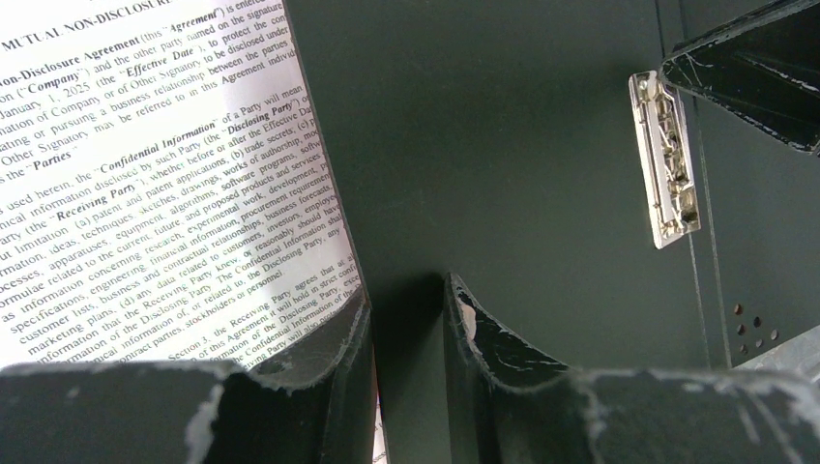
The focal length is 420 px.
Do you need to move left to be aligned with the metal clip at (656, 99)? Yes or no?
no
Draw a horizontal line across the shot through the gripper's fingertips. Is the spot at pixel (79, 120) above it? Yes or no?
yes
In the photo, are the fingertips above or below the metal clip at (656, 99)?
below
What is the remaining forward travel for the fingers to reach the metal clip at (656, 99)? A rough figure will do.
approximately 5 in
